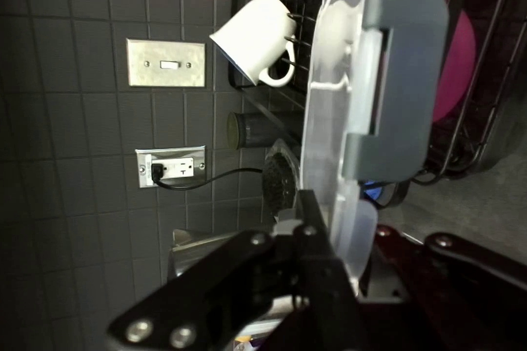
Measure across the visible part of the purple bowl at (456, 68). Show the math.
True size ≈ 6.2 cm
Edges: (445, 117), (471, 23)
Apparent size = √((471 - 445)² + (117 - 23)²) = 98 px
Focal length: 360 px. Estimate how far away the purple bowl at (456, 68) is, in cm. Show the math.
Distance from the camera = focal length × true size / apparent size = 360 × 6.2 / 98 = 22.8 cm
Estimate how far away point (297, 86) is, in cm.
50.5
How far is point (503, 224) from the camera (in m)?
0.293
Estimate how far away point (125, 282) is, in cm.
65.6
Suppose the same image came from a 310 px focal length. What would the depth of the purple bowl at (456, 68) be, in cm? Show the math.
Distance from the camera = focal length × true size / apparent size = 310 × 6.2 / 98 = 19.6 cm
